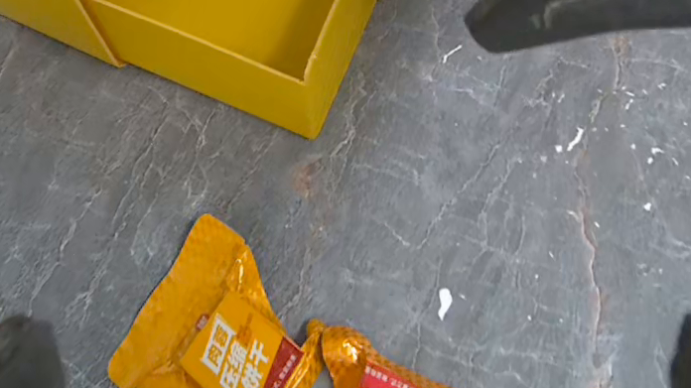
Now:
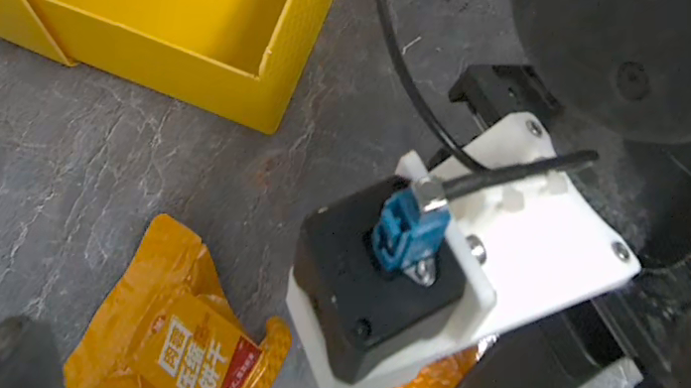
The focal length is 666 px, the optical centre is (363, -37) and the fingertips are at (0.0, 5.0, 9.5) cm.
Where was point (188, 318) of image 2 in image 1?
[231, 318]
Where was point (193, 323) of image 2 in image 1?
[236, 322]
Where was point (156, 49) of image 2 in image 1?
[202, 51]
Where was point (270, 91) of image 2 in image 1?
[313, 96]
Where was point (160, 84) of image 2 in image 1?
[204, 87]
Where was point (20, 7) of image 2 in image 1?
[73, 8]
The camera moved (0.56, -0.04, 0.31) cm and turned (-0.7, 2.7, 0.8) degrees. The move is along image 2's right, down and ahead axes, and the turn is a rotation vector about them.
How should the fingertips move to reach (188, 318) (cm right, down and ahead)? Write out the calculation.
In image 1: (231, 318)
Lens distortion: small
With the camera's turn undone = (231, 318) rotated by (0.7, -2.7, -0.8) degrees = (204, 313)
Parallax in x = 204 − 188 = 16 px
Pixels from centre = 204 − 363 = -159 px
Depth = (focal length × move right − pixels from centre × move ahead) / parallax = (666 × 0.56 − (-159) × 0.31) / 16 = (372.96 − (-49.29)) / 16 = 422.25 / 16 = 26.4 cm
Right of the camera ≈ -6.9 cm
Down from the camera ≈ 13.2 cm
From the fingertips = (right, down, depth) − fingertips = (-6.9, 13.2, 26.4) − (0.0, 5.0, 9.5) = (-6.9, 8.2, 16.9) cm
Between the fingers? no
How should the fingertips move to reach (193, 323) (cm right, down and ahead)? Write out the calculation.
In image 1: (236, 322)
Lens distortion: small
With the camera's turn undone = (236, 322) rotated by (0.7, -2.7, -0.8) degrees = (209, 317)
Parallax in x = 209 − 193 = 16 px
Pixels from centre = 209 − 363 = -154 px
Depth = (focal length × move right − pixels from centre × move ahead) / parallax = (666 × 0.56 − (-154) × 0.31) / 16 = (372.96 − (-47.74)) / 16 = 420.7 / 16 = 26.3 cm
Right of the camera ≈ -6.7 cm
Down from the camera ≈ 13.3 cm
From the fingertips = (right, down, depth) − fingertips = (-6.7, 13.3, 26.3) − (0.0, 5.0, 9.5) = (-6.7, 8.3, 16.8) cm
Between the fingers? no
